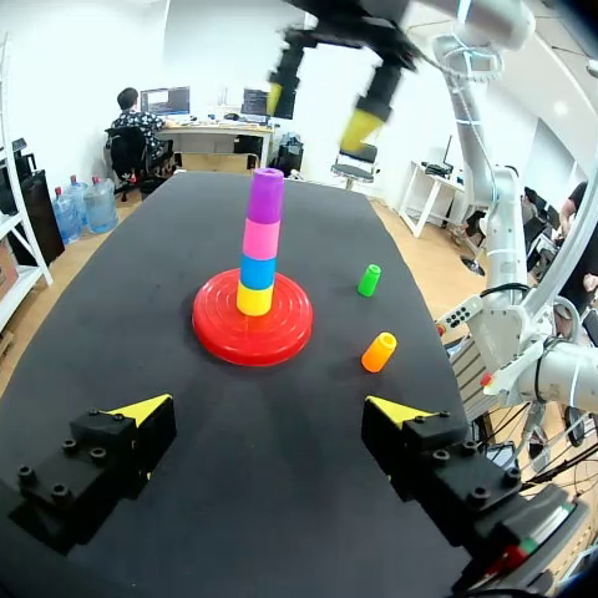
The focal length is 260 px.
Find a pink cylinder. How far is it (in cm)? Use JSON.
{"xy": [259, 246], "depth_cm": 28.6}
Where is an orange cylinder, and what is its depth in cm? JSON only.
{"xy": [378, 354], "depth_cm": 31.4}
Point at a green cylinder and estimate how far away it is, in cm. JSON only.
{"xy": [370, 279], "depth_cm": 42.3}
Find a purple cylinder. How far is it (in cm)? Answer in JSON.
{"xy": [264, 206], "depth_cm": 25.5}
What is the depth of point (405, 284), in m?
0.494
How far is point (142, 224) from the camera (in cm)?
54.2
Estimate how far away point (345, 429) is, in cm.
27.2
